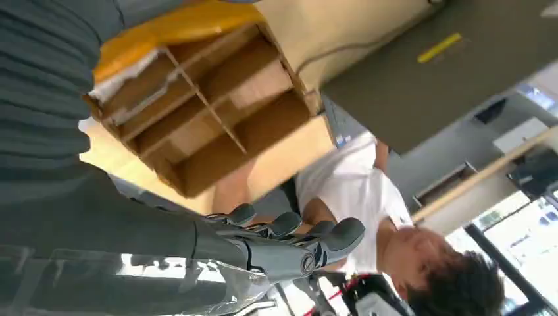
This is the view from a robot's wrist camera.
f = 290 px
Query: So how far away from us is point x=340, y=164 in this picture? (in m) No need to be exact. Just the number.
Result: 0.85
